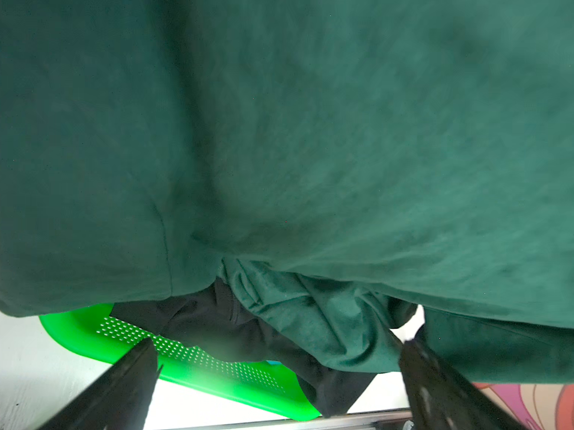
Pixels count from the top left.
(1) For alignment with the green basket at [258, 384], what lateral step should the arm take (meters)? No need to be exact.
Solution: left by 0.02
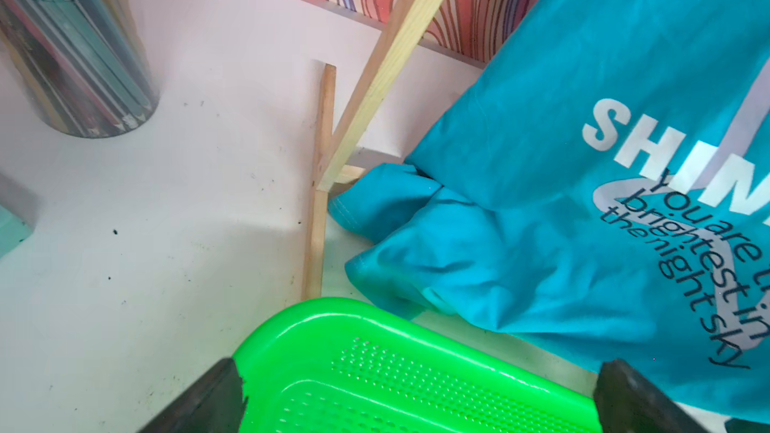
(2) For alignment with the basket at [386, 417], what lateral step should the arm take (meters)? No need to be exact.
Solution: left by 0.02
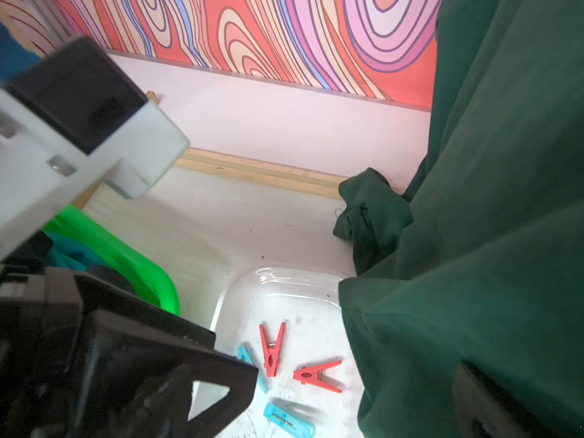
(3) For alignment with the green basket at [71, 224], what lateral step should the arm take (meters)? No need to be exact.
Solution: left by 0.30
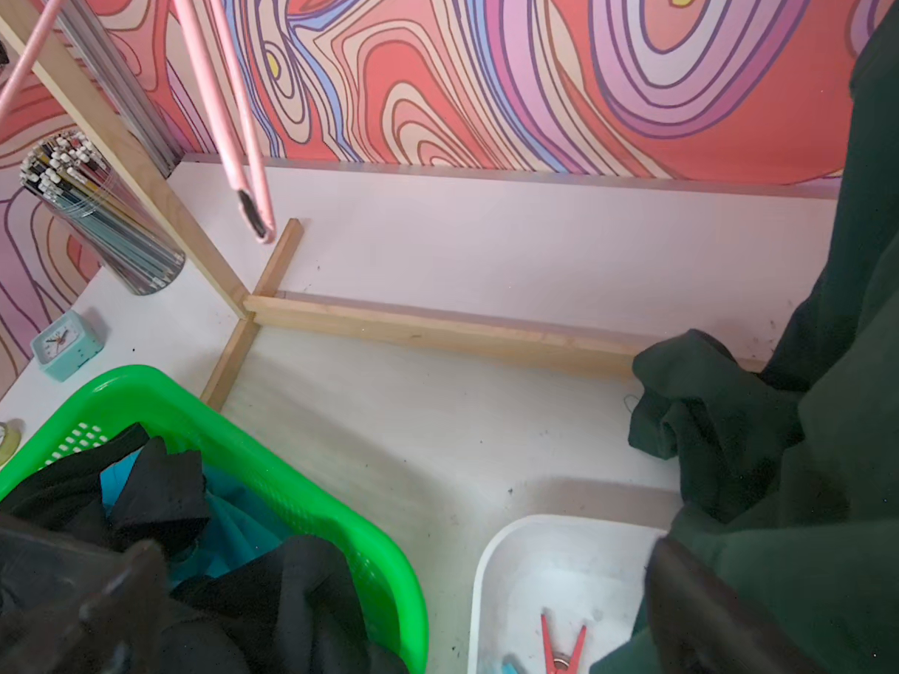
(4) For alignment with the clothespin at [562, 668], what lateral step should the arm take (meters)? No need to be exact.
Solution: right by 0.10
